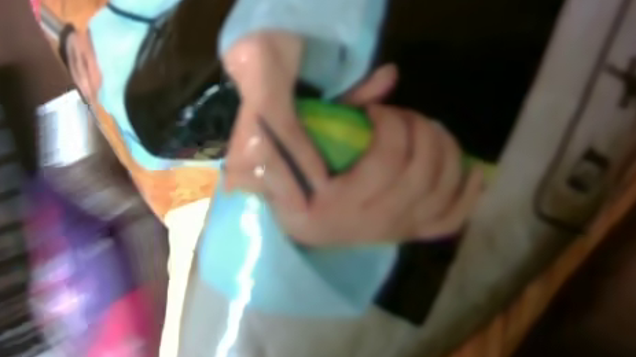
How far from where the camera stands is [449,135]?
6.3 cm

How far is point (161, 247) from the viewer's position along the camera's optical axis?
189 mm

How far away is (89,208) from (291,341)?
0.17 metres

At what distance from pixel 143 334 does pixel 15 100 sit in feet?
1.28

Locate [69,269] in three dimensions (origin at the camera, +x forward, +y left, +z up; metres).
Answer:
(0.174, 0.099, -0.036)

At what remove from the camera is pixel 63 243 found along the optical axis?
0.18m

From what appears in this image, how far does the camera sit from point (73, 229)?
0.18 m

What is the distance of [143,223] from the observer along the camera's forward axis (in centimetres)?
18.6

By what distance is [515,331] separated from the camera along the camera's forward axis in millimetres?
73

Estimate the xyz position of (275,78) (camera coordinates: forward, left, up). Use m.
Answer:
(0.060, 0.006, 0.014)

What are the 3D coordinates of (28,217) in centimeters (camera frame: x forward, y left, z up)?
(48.7, 32.5, -4.4)

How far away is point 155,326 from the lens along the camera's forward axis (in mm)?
193

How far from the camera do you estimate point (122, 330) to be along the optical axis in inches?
7.27

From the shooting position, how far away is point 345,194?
2.42 inches
